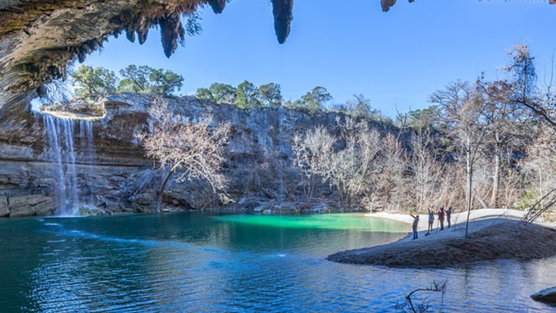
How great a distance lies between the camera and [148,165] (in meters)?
39.7

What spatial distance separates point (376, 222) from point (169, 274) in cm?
1905

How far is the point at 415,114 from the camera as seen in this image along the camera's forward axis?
60856mm

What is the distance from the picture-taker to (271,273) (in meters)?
11.5

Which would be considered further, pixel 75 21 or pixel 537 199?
pixel 537 199

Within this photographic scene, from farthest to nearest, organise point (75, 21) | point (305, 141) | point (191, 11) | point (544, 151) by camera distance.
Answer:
point (305, 141), point (544, 151), point (191, 11), point (75, 21)

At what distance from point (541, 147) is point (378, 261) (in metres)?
14.8

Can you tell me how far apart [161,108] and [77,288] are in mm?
29063

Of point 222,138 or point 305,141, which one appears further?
point 305,141

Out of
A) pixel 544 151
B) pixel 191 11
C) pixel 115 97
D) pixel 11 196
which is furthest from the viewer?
pixel 115 97

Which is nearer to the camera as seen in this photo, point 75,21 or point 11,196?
point 75,21

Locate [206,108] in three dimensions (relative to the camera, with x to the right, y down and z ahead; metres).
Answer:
(-8.55, -5.72, 44.46)

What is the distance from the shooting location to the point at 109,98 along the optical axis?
3507cm

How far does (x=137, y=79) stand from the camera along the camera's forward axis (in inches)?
1999

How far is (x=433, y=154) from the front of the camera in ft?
155

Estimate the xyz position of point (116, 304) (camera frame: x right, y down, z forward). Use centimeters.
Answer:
(-367, 335, 840)

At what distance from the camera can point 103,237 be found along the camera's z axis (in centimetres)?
1870

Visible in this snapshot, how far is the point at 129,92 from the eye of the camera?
37.1 meters

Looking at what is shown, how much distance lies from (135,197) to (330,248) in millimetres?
24110

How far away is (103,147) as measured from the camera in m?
36.1

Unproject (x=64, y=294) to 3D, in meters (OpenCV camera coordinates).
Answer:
(-5.22, 3.37, 9.04)

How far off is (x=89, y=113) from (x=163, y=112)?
7392 mm

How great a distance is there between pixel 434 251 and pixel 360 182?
2607 centimetres
